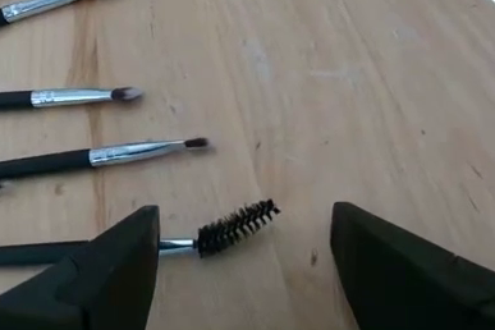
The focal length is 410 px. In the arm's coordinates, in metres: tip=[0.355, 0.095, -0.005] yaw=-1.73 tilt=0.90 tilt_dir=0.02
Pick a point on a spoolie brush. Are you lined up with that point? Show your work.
Spoolie brush: at (237, 225)
Going straight down, the gripper lands at: (243, 220)
Gap right in the image ~ -0.002 m
Gap up in the image ~ -0.001 m
Image right, in the arm's axes = (cos(yaw), sin(yaw)) = (cos(-1.73), sin(-1.73)) = (-0.159, -0.987)
Image up, in the arm's axes = (-sin(yaw), cos(yaw)) = (0.987, -0.159)
Move = gap right * image right + gap up * image up = -0.002 * (-0.159, -0.987) + (-0.001) * (0.987, -0.159) = (-0.001, 0.002) m
Target = tip + move = (0.355, 0.095) + (-0.001, 0.002) = (0.354, 0.097) m
Length of the move = sqrt((-0.001)**2 + 0.002**2) = 0.002 m
Lined up (within 0.02 m)? 0.002 < 0.02, so yes
